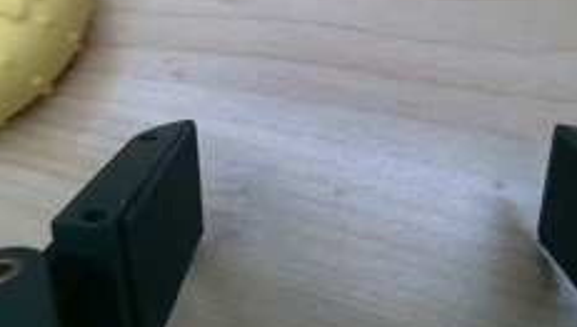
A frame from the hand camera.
If you stretched a string from the point at column 253, row 158 straight to the point at column 413, row 253, how long would it be in centimeters? Number only.

3.8

What's the straight distance from the point at column 106, row 111 over to the point at column 518, row 83 in centimeters? Number only.

9.3

Compute the norm of the vector from the point at column 455, row 63 to the point at column 103, row 16. Answer in centimeters. Number only.

8.5

Which is closer to where the photo was taken from, the point at column 413, row 253 or the point at column 103, row 16?

point at column 413, row 253

Is the point at column 353, row 178 more than 20 cm from where the picture was taken? Answer yes or no.

No.

